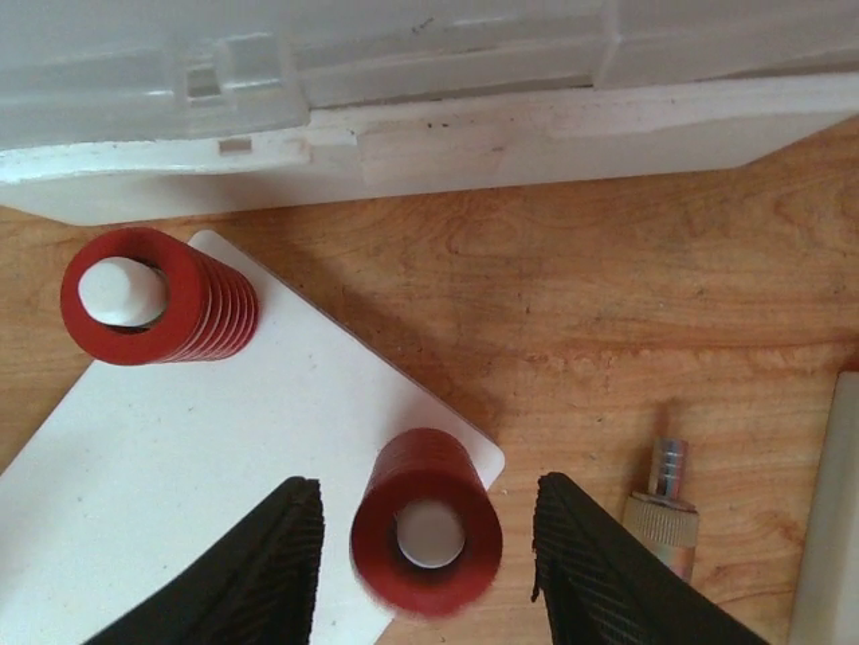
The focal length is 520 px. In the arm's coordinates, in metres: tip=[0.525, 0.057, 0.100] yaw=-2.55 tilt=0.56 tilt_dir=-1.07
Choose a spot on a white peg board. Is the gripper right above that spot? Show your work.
White peg board: pixel (153, 457)
Where the gripper would land: (428, 492)
Error right in the picture: about -0.082 m
Error up in the picture: about -0.003 m
Picture right, in the arm's axes = (cos(yaw), sin(yaw)) = (cos(-2.55), sin(-2.55)) = (-0.830, -0.558)
Picture up, in the arm's axes = (-sin(yaw), cos(yaw)) = (0.558, -0.830)
Move = error right * picture right + error up * picture up = -0.082 * (-0.830, -0.558) + (-0.003) * (0.558, -0.830) = (0.066, 0.048) m
Target = tip + move = (0.525, 0.057) + (0.066, 0.048) = (0.591, 0.105) m
Length of the move = sqrt(0.066^2 + 0.048^2) = 0.082 m
Lined up (within 0.02 m)? 0.082 >= 0.02, so no
